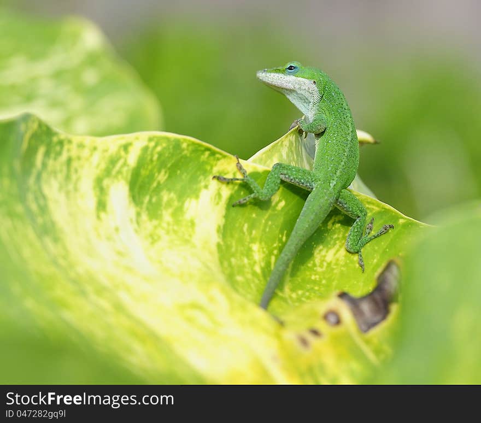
Along the viewing direction, how far away is point [363, 265], in mm?
Looking through the camera, point [363, 265] is about 177 mm away.
How far off is point [24, 295] from the green anole lizard at [324, 164], in mm?
Measured point to point, the green anole lizard at [324, 164] and point [24, 295] are 134 mm apart.
Depth estimate for the green anole lizard, please. Use mm.
The green anole lizard sits 260 mm from the camera.
For this image, determine the depth of point [24, 295]. Use mm.
In this image, the depth of point [24, 295] is roughly 147 mm.
Point [133, 254] — depth, in mm?
Point [133, 254] appears at a camera distance of 164 mm.
how far away is point [385, 335] from the camera in this shot
Use mm.
Seen from the camera, point [385, 335] lies at a depth of 146 mm.
